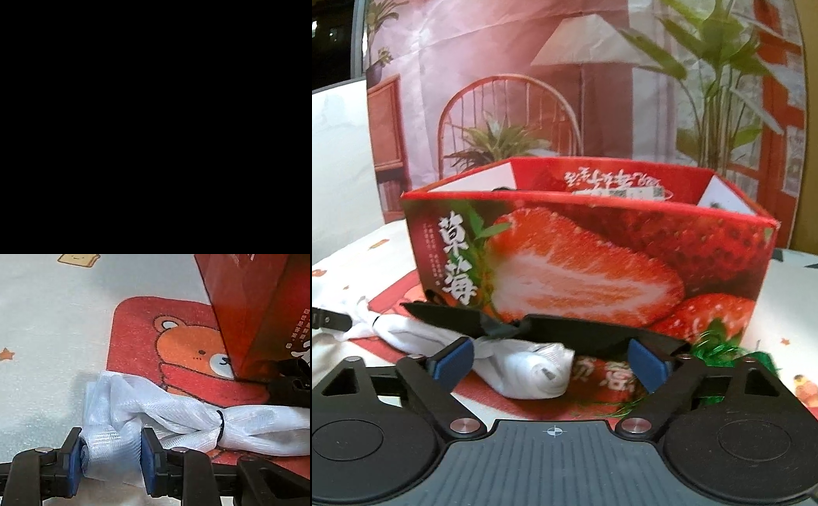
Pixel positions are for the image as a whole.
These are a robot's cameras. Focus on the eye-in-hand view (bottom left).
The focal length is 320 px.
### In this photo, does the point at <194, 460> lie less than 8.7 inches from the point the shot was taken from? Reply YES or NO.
YES

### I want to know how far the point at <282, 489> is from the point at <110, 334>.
7.3 inches

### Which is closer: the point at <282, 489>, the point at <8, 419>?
the point at <282, 489>

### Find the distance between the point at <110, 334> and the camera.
9.5 inches

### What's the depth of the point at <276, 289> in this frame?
7.1 inches

